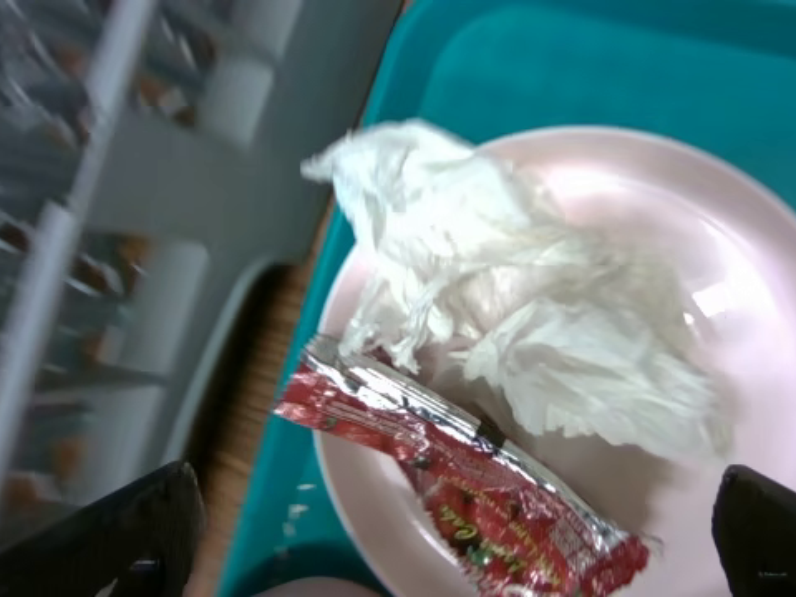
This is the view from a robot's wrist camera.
Prompt: Report the horizontal and vertical correction that brings the gripper in line with the wrapper at 534,546.
Options: 1.1 inches to the right, 3.4 inches down | 1.1 inches to the right, 3.4 inches up | 1.1 inches to the left, 3.4 inches up | 1.1 inches to the left, 3.4 inches down
Response: 1.1 inches to the right, 3.4 inches down

Prompt: The wrapper at 534,546: how far in front of the fingers, along the direction the hand points?
Options: 2.4 inches | 1.7 inches | 1.2 inches
Response: 2.4 inches

Prompt: Exercise: find the lateral displacement from the fingertips to the white plate at 634,183.
Options: 2.4 inches to the right | 2.4 inches to the left
Response: 2.4 inches to the right

Prompt: In this picture, the grey dish rack at 191,188 is left of the gripper or right?
Options: left | right
Response: left

Prompt: How far must the jaws travel forward to reach the level of the grey dish rack at 191,188?
Options: 7.3 inches | 3.8 inches
Response: 3.8 inches

